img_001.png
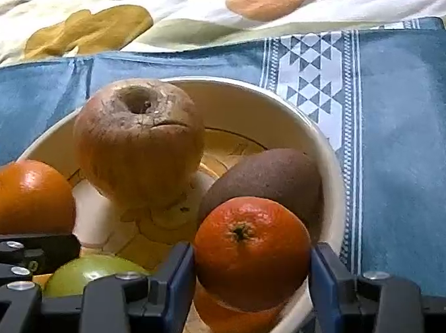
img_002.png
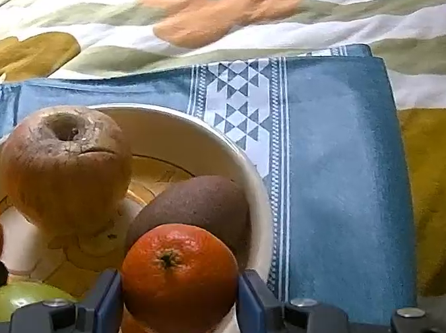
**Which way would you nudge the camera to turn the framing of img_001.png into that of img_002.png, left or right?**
right

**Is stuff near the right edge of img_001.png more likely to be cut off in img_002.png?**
no

